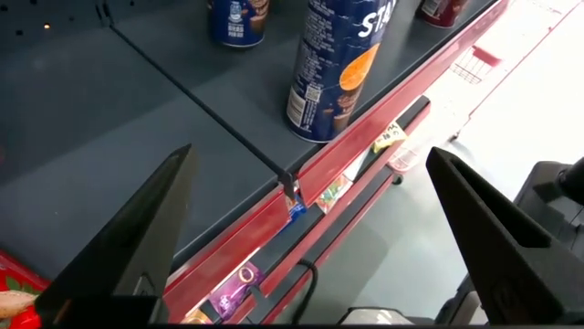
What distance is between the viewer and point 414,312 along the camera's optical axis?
1.173 metres

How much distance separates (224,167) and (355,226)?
1123mm

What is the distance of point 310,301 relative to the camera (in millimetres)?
1092

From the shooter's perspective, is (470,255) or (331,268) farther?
(331,268)

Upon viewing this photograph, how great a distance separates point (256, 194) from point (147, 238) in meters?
0.173

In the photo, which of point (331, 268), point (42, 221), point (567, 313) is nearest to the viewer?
point (567, 313)

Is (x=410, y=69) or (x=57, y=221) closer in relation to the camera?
(x=57, y=221)

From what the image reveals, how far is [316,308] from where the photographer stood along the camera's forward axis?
3.568 feet

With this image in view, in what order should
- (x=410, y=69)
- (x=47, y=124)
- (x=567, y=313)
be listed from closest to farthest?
(x=567, y=313), (x=47, y=124), (x=410, y=69)

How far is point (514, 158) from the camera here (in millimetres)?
1644

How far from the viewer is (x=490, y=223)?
0.090 metres

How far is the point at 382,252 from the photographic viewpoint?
1.277 meters

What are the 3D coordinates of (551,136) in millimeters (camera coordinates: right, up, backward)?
(1455, 190, -1668)

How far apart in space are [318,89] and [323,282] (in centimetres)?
101.7

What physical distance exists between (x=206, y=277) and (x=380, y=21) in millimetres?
227

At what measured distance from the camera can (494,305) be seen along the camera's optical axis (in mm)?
88

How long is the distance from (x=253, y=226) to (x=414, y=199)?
1.380 m

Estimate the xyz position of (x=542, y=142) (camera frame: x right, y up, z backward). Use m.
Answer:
(1.404, 0.159, -1.667)

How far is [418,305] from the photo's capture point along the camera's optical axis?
119.1 centimetres

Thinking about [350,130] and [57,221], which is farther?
[350,130]

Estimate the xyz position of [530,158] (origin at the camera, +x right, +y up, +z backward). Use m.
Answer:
(1.313, 0.067, -1.635)

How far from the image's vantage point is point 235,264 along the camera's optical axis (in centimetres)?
25.1

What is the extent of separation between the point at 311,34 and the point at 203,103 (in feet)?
0.444
